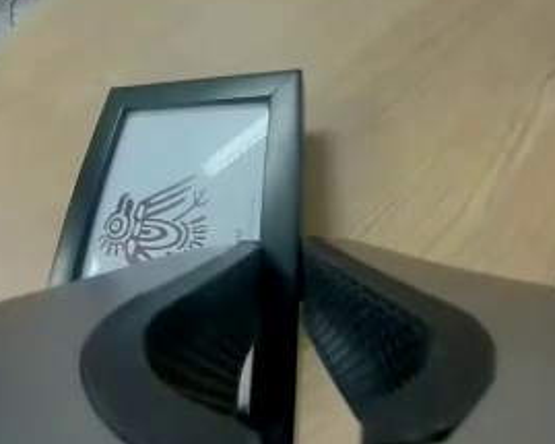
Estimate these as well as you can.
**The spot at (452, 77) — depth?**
15.6 cm

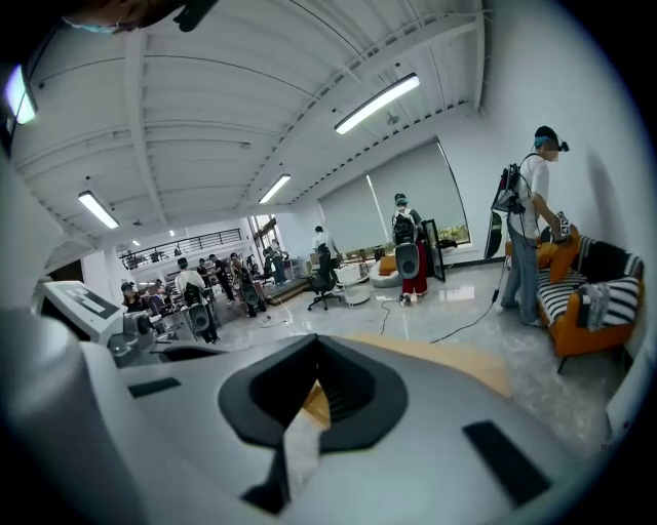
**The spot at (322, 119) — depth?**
171.4 cm

